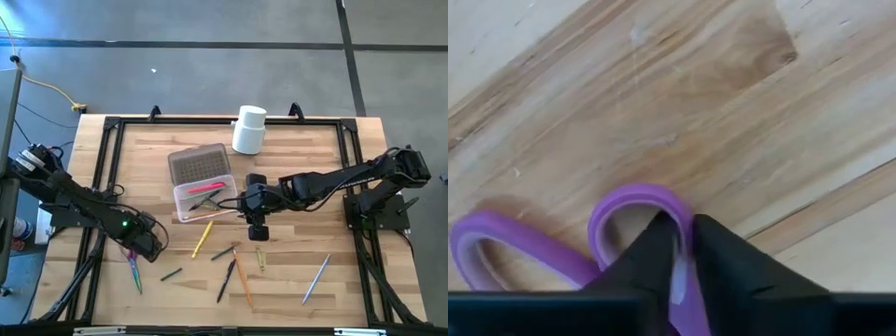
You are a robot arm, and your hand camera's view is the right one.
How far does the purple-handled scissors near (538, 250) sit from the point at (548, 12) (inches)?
I'd say 2.5 inches.
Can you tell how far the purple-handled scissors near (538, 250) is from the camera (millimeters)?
Somewhere near 91 millimeters.
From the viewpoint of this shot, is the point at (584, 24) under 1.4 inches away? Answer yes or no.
no
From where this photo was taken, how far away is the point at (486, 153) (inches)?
3.3 inches.
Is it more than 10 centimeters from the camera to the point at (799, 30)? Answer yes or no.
no
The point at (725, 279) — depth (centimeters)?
It's 7.3 centimeters away.
